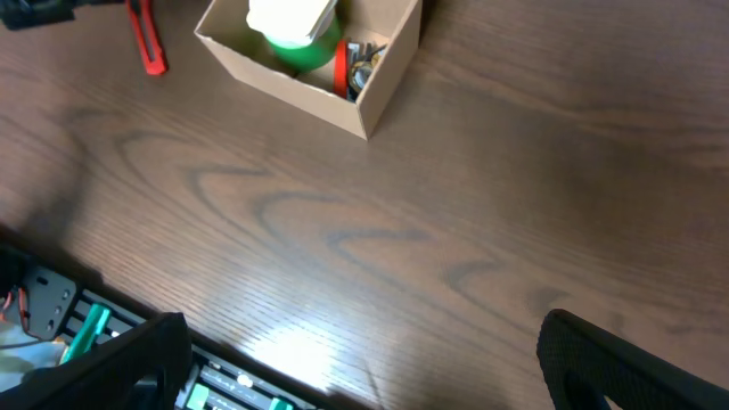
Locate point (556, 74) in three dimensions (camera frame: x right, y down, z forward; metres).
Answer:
(0.227, -0.150, 0.426)

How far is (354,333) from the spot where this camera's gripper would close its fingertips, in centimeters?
32.4

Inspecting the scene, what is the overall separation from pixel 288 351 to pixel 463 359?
0.19 metres

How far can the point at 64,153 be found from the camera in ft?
1.56

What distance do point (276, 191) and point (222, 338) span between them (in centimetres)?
17.7

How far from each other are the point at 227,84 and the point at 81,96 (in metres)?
0.20

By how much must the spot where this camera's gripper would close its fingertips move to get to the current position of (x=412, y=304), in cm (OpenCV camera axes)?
(5.6, 7.5, 30.5)

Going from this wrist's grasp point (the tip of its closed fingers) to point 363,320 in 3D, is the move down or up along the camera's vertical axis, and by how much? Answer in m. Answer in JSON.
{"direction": "down", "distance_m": 0.093}

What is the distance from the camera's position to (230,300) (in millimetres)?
421

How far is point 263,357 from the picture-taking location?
1.333 ft

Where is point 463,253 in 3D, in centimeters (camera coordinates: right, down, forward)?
(11.1, 5.5, 40.3)

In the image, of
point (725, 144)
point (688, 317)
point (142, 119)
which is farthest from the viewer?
point (142, 119)

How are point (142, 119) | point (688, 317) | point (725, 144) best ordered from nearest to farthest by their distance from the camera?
point (688, 317) → point (725, 144) → point (142, 119)

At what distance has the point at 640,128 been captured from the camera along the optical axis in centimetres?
40.6

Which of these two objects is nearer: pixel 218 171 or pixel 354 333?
pixel 354 333

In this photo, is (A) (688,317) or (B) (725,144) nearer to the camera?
(A) (688,317)

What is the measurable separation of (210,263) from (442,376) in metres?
0.29

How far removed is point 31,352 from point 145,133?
274mm

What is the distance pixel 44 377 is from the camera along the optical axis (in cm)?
6.1

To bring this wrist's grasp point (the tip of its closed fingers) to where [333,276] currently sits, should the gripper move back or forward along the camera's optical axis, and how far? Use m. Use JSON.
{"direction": "forward", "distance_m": 0.319}

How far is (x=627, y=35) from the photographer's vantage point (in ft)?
1.40

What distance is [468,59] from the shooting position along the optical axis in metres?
0.44

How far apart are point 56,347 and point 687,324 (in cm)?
66.5

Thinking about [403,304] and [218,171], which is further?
[218,171]

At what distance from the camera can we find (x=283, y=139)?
0.45 meters

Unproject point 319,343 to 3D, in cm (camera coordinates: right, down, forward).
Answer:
(-4.5, 15.3, 40.2)

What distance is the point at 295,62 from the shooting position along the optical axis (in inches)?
17.15
